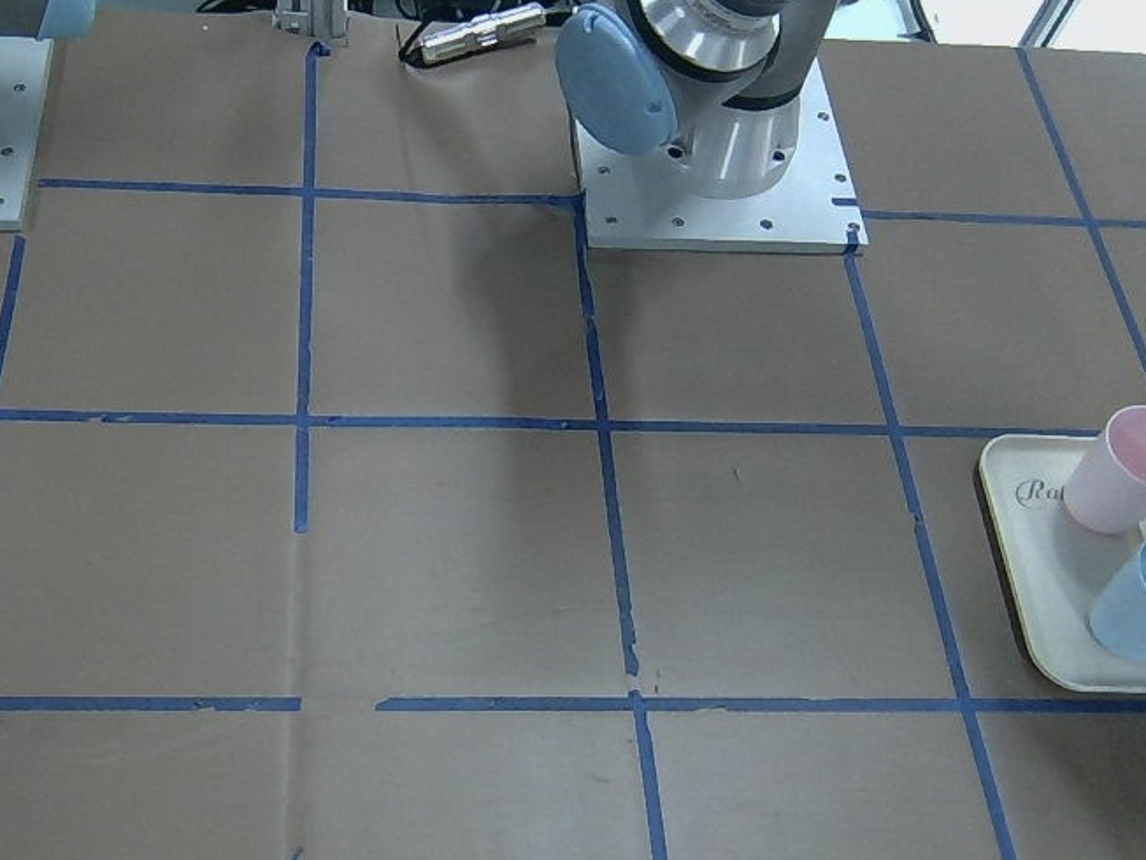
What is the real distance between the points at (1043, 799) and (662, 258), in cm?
52.9
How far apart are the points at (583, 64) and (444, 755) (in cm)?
51.9
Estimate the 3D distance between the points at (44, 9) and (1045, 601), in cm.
88.0
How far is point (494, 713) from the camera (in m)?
0.86
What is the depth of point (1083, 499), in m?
0.93
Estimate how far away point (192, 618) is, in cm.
88.0
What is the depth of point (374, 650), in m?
0.88
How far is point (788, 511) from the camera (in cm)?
94.9
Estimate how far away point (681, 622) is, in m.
0.90
